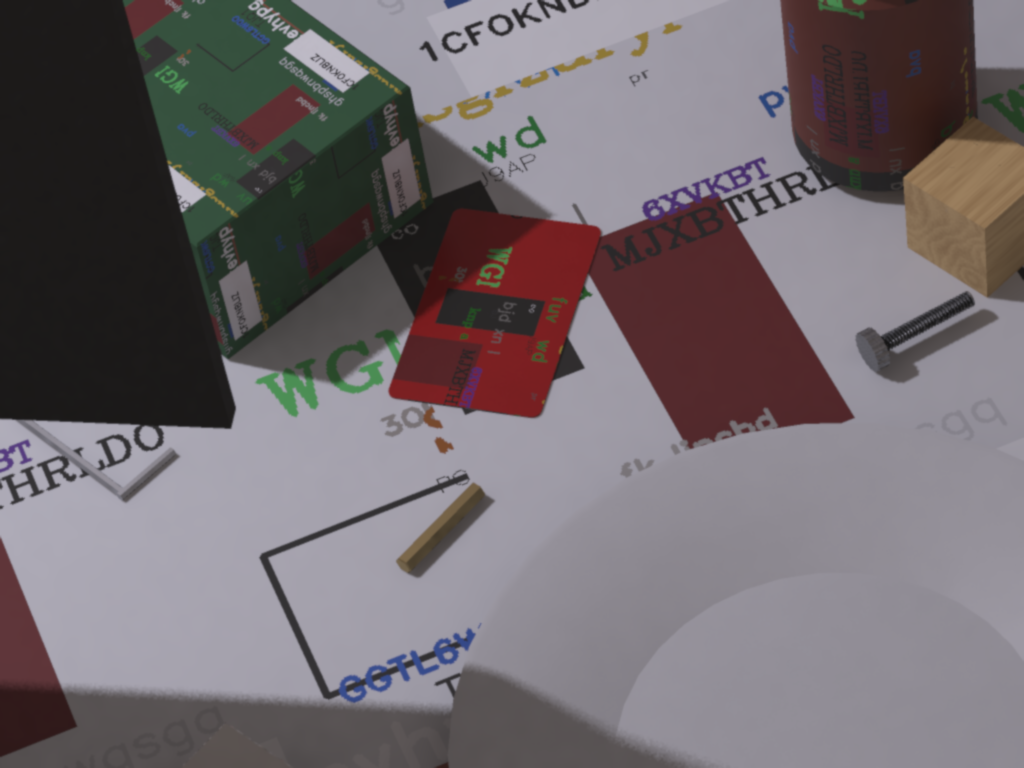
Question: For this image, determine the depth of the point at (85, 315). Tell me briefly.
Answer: The distance between the lens and the point at (85, 315) is 1.13 meters.

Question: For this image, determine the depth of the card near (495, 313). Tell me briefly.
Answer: The distance between the lens and the card near (495, 313) is 1.33 meters.

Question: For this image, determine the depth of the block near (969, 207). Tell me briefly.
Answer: The distance between the lens and the block near (969, 207) is 1.29 meters.

